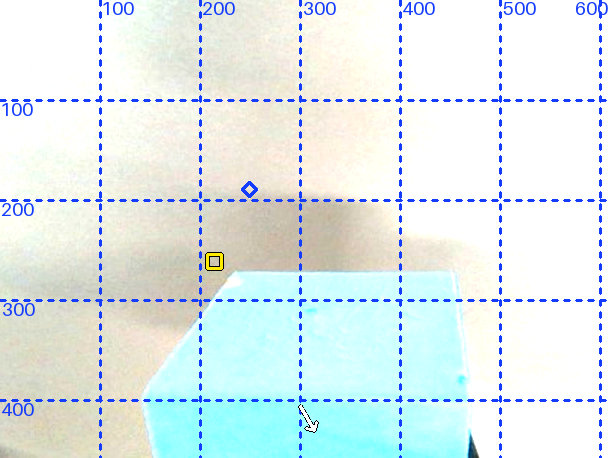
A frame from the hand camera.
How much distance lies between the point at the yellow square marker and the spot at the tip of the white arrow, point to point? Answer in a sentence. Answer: The spot at the tip of the white arrow lies at a distance from the point at the yellow square marker of about 14.8cm.
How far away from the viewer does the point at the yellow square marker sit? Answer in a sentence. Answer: The depth of the point at the yellow square marker is 24.8cm.
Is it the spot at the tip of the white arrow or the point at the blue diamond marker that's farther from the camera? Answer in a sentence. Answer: Of the spot at the tip of the white arrow and the point at the blue diamond marker, the more remote from the camera is the point at the blue diamond marker.
